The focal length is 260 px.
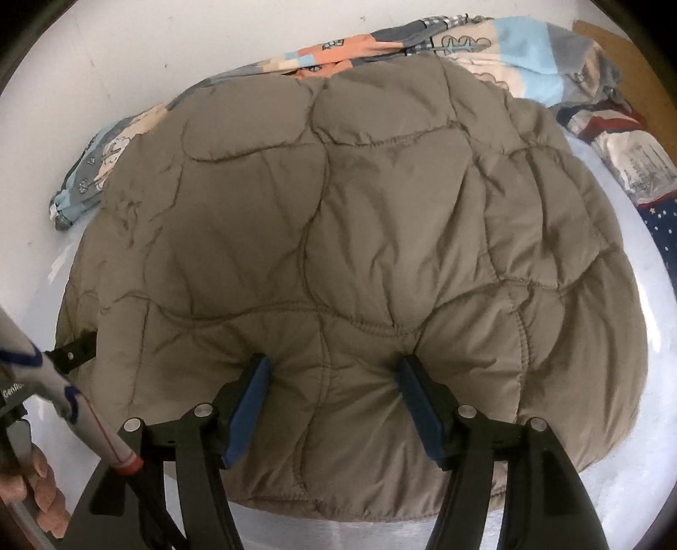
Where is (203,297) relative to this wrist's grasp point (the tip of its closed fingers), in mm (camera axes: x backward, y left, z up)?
(-6, 76, 33)

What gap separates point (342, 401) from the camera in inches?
4.40

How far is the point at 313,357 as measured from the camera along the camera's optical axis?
4.70 inches

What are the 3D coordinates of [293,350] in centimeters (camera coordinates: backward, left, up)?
(-12.1, 2.0, -2.8)

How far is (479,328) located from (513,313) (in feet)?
0.079

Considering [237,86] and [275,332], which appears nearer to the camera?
[275,332]

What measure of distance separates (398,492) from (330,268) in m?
0.116

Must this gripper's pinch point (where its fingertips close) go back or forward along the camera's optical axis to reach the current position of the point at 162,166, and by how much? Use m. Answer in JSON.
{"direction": "forward", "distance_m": 0.021}

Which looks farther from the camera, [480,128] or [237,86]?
[237,86]

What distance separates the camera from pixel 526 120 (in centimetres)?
13.4

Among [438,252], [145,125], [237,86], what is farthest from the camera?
[145,125]

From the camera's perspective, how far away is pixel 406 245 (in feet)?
0.386

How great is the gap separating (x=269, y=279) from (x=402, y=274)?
2.62 inches

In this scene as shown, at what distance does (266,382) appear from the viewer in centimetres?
10.9

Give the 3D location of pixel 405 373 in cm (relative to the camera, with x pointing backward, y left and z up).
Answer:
(-10.6, -3.1, -3.5)

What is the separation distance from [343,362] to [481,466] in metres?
0.078

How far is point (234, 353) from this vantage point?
12.4cm

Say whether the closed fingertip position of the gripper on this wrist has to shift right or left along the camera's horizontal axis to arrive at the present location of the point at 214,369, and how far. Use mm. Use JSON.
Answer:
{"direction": "left", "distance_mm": 63}

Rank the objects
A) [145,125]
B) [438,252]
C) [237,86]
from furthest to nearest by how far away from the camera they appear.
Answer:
[145,125] > [237,86] > [438,252]

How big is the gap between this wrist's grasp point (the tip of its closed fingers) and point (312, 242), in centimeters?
6.3

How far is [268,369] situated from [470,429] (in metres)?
0.088

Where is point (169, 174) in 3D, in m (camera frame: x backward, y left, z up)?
(-0.150, 0.122, 0.087)

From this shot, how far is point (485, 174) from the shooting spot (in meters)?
0.117

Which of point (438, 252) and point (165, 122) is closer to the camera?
point (438, 252)

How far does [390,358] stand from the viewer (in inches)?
4.61

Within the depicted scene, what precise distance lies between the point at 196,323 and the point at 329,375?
0.081 meters

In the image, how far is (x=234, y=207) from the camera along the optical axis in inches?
5.50
